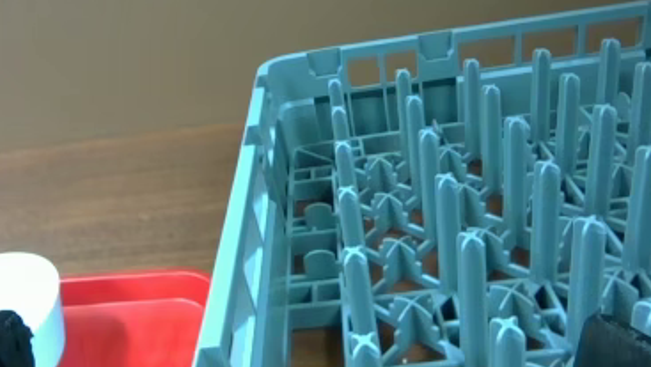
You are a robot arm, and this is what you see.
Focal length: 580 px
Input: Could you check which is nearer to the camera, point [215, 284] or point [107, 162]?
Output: Point [215, 284].
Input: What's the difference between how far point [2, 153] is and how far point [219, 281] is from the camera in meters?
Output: 0.402 m.
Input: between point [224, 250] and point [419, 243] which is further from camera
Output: Point [419, 243].
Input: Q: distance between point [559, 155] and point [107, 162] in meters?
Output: 0.432 m.
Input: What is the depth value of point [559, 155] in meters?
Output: 0.421 m.
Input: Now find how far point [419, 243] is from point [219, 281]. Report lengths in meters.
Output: 0.189 m.
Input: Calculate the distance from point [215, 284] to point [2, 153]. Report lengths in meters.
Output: 0.525 m.
